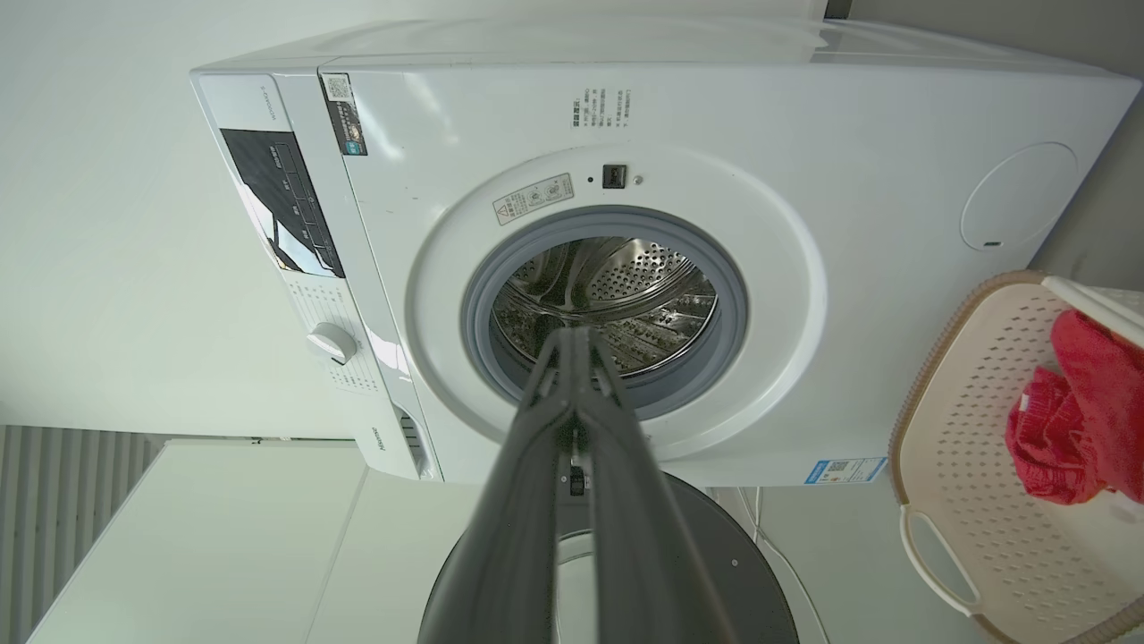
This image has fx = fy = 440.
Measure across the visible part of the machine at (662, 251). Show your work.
Actual size ≈ 81.1 cm
Endpoints: (266, 248), (1033, 254)
Size in the image = √((1033 − 266)² + (254 − 248)²) = 767 px
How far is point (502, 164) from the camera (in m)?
0.390
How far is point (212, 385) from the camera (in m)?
1.447
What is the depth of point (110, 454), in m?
1.636
